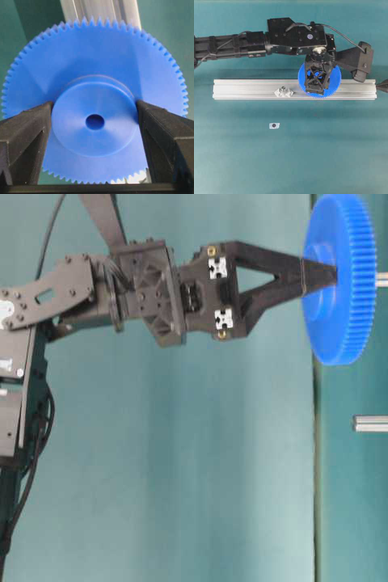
I'm trying to tell which is farther from the camera, point (131, 81) or point (34, 132). Return JSON.
Answer:
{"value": "point (131, 81)"}
Estimate the distance from the camera to the large gear at (94, 121). I need it in inches. Return JSON.
Answer:
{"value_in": 6.6}
Camera distance of point (186, 34) (inches)? Return JSON.
Answer:
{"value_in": 9.3}
Range to point (95, 104) (inches)? Return JSON.
Answer:
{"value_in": 6.1}
Estimate the distance from the camera to point (74, 36). I need it in inches. Return JSON.
Answer:
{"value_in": 6.0}
